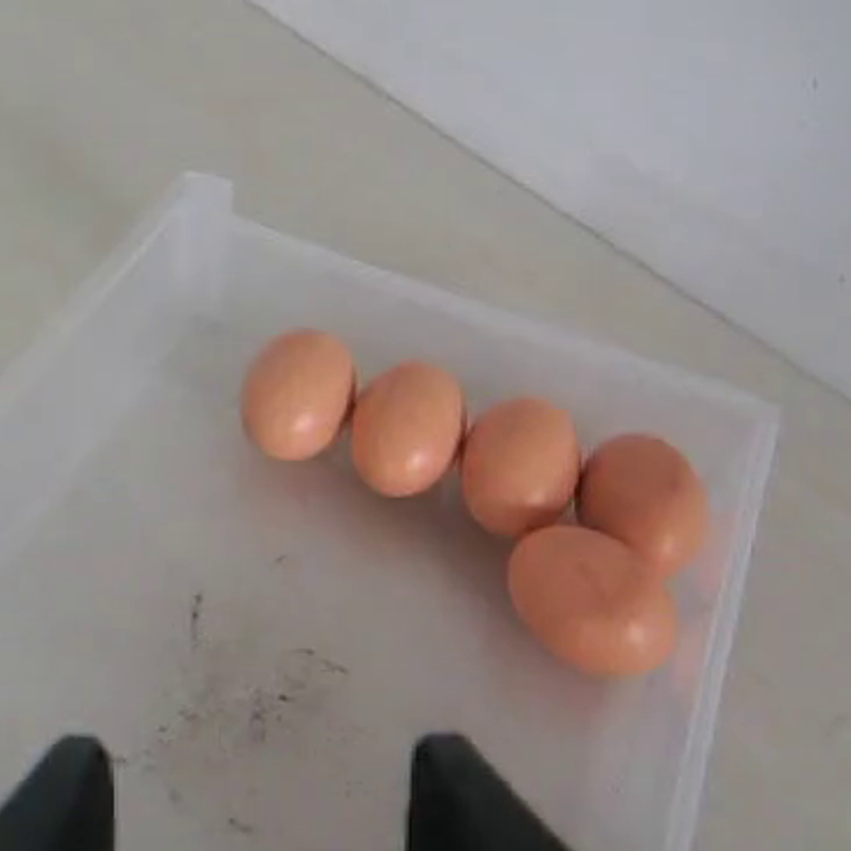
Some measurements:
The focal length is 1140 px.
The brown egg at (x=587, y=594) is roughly 0.059 metres across.
